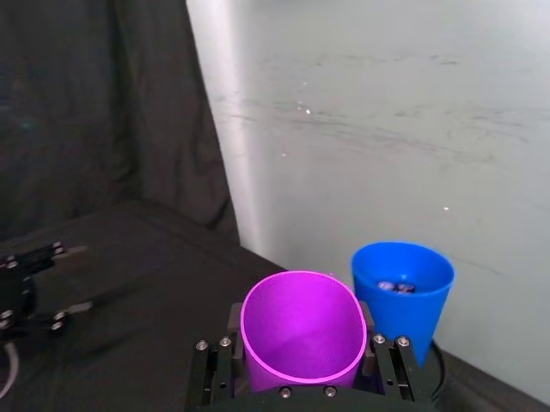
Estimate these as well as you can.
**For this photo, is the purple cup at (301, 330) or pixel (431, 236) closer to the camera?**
The purple cup at (301, 330) is the nearer one.

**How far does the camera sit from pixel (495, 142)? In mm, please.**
Maybe 495 millimeters.

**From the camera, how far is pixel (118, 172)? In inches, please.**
It's 31.4 inches away.

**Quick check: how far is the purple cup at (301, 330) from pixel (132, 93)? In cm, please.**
About 75.7 centimeters.

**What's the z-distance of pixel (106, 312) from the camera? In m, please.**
I'd say 0.456 meters.

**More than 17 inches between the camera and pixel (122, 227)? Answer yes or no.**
Yes.

